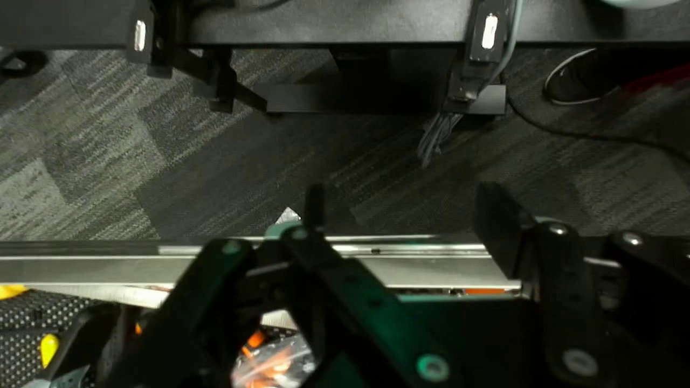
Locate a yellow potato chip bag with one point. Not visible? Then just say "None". None
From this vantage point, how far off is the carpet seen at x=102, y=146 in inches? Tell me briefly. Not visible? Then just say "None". Its depth is about 46.7 inches.
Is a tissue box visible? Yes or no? no
